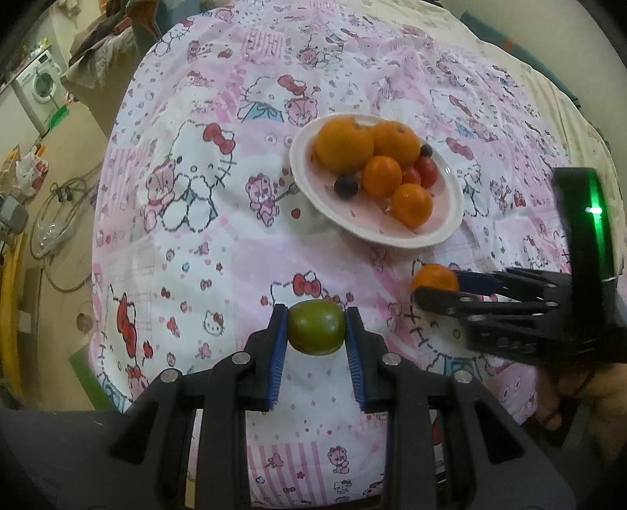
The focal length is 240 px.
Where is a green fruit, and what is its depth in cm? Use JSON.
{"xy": [316, 328], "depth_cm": 10.7}
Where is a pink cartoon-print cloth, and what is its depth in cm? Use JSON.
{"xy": [204, 243], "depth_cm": 18.7}
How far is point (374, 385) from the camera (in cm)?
6.8
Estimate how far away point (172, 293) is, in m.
0.162
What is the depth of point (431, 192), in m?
0.257
